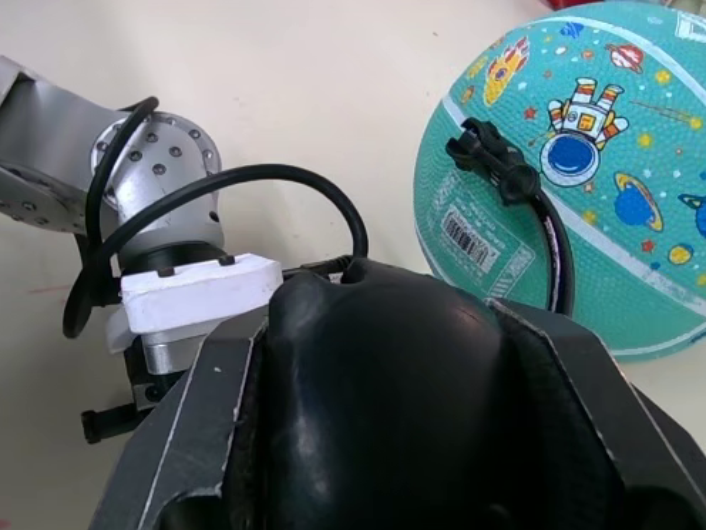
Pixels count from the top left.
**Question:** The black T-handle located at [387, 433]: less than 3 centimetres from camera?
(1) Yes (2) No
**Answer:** 2

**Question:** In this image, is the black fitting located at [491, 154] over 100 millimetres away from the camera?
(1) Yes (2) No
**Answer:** 1

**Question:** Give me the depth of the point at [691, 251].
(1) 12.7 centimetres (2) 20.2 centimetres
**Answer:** 2

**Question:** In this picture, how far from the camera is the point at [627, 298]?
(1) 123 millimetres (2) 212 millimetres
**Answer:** 2

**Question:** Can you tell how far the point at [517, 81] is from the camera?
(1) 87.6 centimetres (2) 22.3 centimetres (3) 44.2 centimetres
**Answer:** 2

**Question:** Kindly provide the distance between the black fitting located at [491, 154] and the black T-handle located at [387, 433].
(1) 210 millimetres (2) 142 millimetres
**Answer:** 2

